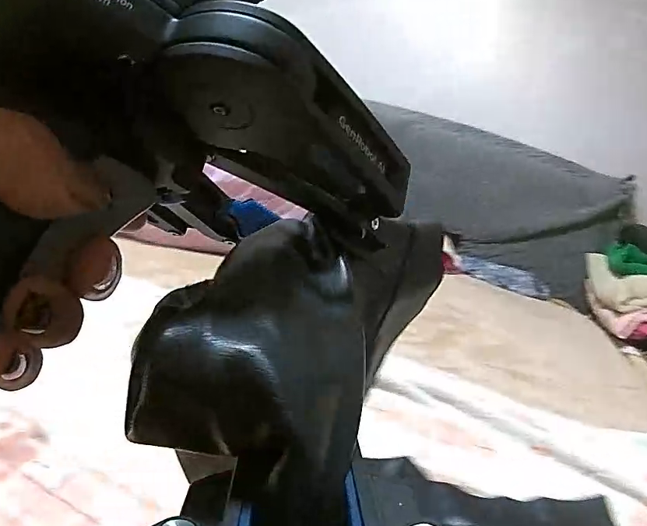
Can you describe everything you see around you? A black gripper, with a person's fingers on it at the left, is at a shiny black, flexible item in the middle of the view. Behind it are a pale patterned cloth, a beige surface and a large dark grey cushion-like shape against a light wall. Folded fabrics in green, cream and pink are stacked at the right.
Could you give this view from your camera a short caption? Gripper at a glossy black item, folded fabrics behind
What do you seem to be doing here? Handling a shiny black item with a gripper
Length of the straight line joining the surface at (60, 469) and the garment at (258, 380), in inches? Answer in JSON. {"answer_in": 11.9}
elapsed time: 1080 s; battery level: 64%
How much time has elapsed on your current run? 1080 s
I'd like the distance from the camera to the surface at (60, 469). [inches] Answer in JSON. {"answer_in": 11.5}
